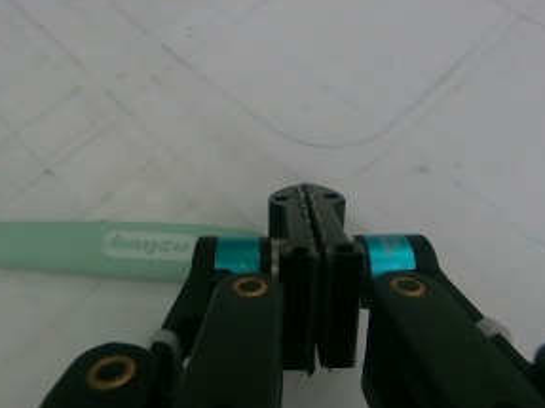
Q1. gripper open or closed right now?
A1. It's closed, with the two fingertips pressed together.

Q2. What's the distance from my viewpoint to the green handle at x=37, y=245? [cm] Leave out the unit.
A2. 10.5

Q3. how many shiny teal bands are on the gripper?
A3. two

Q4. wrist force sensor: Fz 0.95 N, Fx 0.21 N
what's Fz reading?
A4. 0.95 N

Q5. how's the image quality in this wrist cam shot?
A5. It's a bit soft and grainy, with fairly dull lighting.

